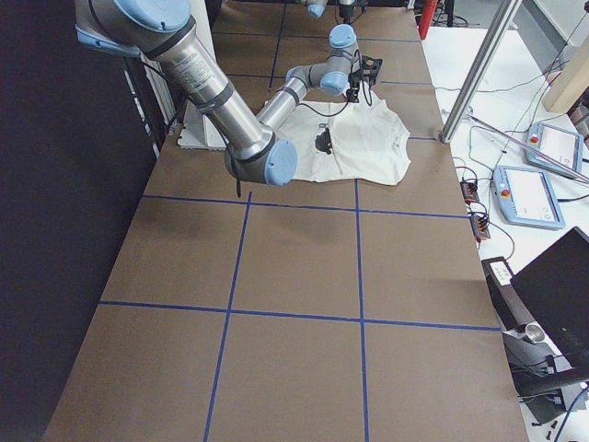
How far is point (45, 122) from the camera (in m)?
0.818
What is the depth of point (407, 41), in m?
1.925
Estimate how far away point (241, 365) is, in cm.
93.7
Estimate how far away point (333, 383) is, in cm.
91.0
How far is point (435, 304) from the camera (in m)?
1.035
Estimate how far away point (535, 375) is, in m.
0.981
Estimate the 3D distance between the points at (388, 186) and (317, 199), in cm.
28.1
